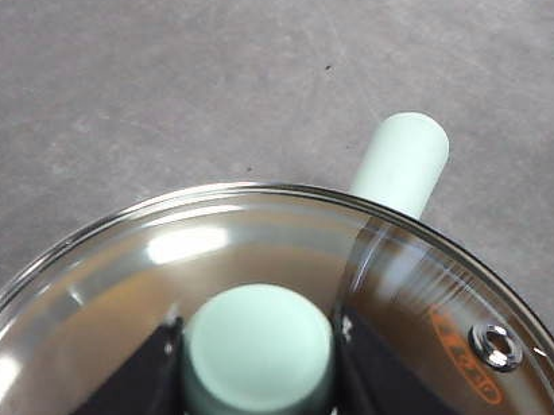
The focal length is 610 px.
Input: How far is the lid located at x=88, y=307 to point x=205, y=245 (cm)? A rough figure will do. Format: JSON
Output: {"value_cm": 4}
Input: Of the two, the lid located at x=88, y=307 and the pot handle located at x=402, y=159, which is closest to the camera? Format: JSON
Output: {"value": "lid"}
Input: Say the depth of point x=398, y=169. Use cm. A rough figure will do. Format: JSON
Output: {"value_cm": 24}
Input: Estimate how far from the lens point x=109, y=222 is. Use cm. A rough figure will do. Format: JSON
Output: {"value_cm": 17}
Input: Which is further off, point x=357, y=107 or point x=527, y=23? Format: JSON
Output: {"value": "point x=527, y=23"}
